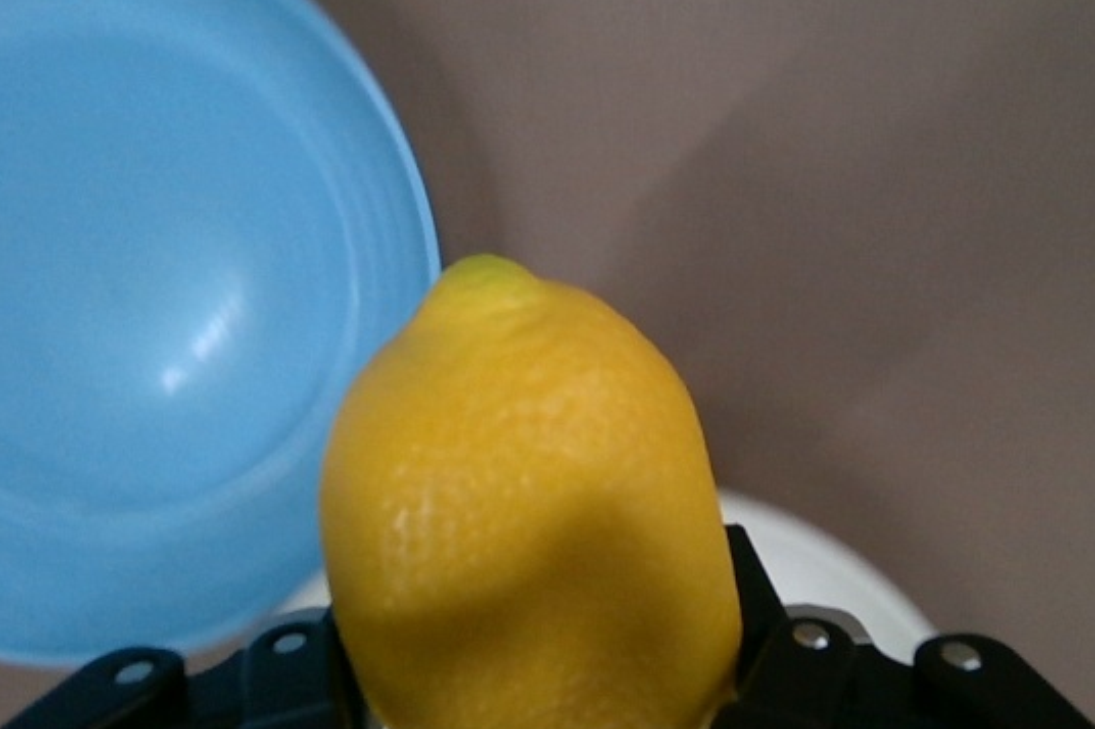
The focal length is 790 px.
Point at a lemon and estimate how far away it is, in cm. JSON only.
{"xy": [528, 562], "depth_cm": 10.4}
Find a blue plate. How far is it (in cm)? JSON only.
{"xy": [197, 235], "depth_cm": 21.1}
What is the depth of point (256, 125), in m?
0.209
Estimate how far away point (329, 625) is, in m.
0.117
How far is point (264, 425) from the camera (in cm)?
21.6
